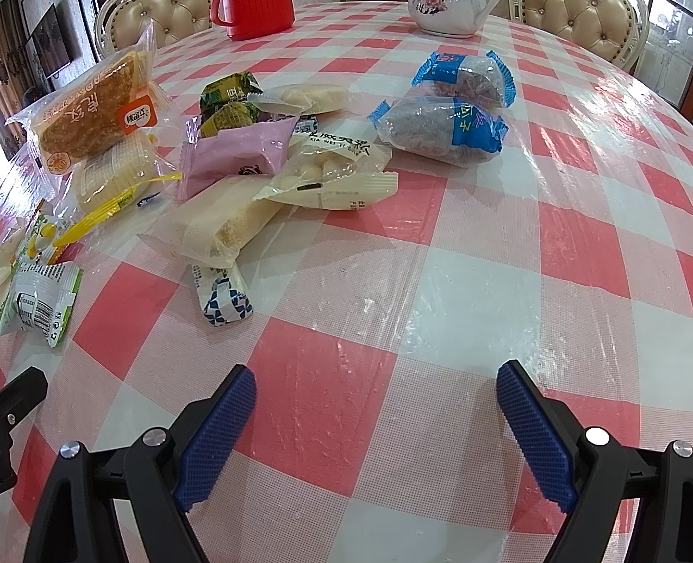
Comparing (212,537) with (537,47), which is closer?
(212,537)

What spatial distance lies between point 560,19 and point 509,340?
1.300 meters

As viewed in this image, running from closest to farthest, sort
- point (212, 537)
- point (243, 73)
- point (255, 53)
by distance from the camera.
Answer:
point (212, 537), point (243, 73), point (255, 53)

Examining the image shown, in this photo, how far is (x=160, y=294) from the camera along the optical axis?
0.504 feet

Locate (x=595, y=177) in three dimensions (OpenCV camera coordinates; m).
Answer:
(0.179, -0.076, 0.185)

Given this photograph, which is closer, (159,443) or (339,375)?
(159,443)

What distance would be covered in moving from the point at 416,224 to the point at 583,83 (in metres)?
0.394

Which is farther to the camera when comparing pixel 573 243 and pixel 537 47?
pixel 537 47

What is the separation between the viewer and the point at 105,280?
16.4cm

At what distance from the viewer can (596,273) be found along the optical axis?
138 mm

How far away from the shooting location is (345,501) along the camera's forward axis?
9.5cm

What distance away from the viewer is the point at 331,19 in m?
0.545

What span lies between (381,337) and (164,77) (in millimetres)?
565

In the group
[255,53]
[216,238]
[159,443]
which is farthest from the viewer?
[255,53]

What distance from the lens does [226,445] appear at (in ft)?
0.296

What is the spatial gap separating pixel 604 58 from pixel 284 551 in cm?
136.5

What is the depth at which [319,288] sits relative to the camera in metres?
0.148

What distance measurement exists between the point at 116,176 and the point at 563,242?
26.9 cm

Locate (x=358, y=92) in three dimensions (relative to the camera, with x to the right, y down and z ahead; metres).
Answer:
(0.008, -0.175, 0.275)

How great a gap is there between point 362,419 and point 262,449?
3.8cm

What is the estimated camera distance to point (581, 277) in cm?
13.8

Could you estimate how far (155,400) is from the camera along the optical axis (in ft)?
0.397

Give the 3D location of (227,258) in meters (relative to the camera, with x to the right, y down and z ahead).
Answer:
(-0.051, -0.010, 0.138)
